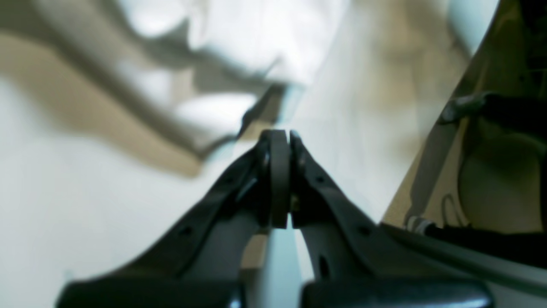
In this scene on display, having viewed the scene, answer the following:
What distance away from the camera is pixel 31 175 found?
8.6 centimetres

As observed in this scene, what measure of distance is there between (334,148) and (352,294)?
0.329 feet

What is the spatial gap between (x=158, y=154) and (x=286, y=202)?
0.195ft

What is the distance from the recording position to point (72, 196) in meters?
0.09

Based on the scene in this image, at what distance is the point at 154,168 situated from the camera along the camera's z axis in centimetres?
10.1

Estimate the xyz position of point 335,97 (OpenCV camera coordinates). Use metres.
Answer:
(0.033, -0.034, 0.133)

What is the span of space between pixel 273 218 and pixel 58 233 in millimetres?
85

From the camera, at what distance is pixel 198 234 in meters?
0.06

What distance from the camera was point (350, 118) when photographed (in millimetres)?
136

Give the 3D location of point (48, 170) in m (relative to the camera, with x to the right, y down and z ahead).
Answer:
(-0.089, 0.006, 0.088)

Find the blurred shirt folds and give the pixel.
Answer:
(239,39)

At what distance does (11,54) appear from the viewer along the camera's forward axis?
0.08 m

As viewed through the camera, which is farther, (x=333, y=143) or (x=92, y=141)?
(x=333, y=143)

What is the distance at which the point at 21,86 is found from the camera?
84mm

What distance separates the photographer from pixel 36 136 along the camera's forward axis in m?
0.09

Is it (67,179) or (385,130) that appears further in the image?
(385,130)

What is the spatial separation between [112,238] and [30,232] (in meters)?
0.03
